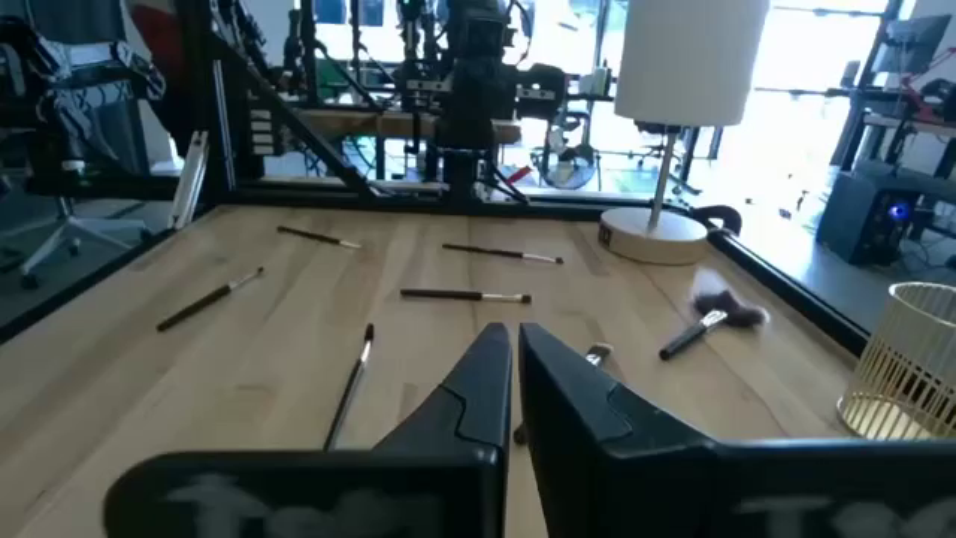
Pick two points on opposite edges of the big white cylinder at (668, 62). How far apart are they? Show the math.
True size ≈ 14.0 cm
Edge pixels: (622, 62), (753, 62)
Size in pixels = 753 − 622 = 131 px
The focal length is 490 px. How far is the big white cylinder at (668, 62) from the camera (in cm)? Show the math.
Distance from the camera = focal length × true size ÷ size in pixels = 490 × 14.0 ÷ 131 = 52.4 cm
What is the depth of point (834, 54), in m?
3.867
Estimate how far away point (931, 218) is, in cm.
286.9
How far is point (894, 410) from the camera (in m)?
0.321
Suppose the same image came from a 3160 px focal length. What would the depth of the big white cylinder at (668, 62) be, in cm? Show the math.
Distance from the camera = focal length × true size ÷ size in pixels = 3160 × 14.0 ÷ 131 = 337.7 cm
